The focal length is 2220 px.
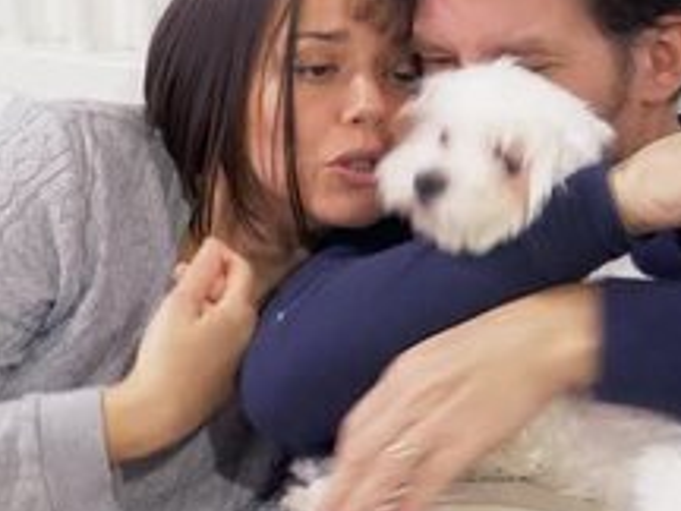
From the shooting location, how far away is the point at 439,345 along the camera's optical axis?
4.63ft

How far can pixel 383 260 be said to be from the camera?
58.2 inches

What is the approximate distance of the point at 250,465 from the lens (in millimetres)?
1661

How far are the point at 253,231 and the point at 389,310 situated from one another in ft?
0.82

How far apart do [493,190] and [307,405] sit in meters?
0.19

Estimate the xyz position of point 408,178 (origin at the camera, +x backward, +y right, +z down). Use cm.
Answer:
(-143, 4, -5)

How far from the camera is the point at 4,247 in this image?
156 cm

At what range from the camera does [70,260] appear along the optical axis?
1580 mm

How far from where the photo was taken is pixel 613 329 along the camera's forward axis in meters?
1.38

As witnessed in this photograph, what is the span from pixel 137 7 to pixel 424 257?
2.83 feet

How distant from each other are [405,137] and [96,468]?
12.0 inches

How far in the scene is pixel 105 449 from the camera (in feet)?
4.90

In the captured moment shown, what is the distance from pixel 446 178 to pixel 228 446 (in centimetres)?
33

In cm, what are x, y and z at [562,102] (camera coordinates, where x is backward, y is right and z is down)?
(-142, 14, -10)

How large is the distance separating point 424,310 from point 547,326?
89 millimetres

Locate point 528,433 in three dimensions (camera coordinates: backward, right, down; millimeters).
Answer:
(-1458, 122, 116)

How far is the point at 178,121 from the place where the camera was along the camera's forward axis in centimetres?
166

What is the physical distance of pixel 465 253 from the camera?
1.44 m
